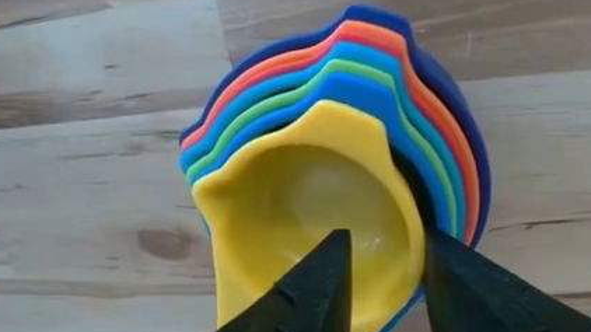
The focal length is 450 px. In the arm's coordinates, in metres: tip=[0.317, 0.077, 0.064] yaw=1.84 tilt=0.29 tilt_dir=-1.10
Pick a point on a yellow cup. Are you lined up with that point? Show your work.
Yellow cup: pixel (310, 182)
Spot straight below the gripper: (397, 232)
Error right in the image ≈ -0.025 m
Error up in the image ≈ 0.009 m
Image right, in the arm's axes = (cos(yaw), sin(yaw)) = (cos(1.84), sin(1.84)) = (-0.266, 0.964)
Image up, in the arm's axes = (-sin(yaw), cos(yaw)) = (-0.964, -0.266)
Move = error right × image right + error up × image up = -0.025 × (-0.266, 0.964) + 0.009 × (-0.964, -0.266) = (-0.002, -0.026) m
Target = tip + move = (0.317, 0.077) + (-0.002, -0.026) = (0.315, 0.051) m
Length of the move = √((-0.002)² + (-0.026)²) = 0.026 m
Lined up (within 0.02 m)? 0.026 ≥ 0.02, so no
